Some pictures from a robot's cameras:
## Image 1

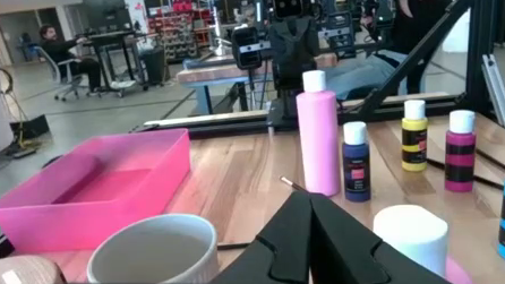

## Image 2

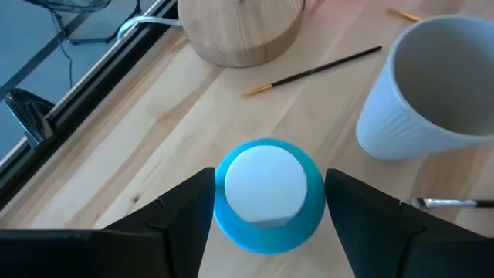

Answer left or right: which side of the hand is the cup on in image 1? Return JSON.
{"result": "left"}

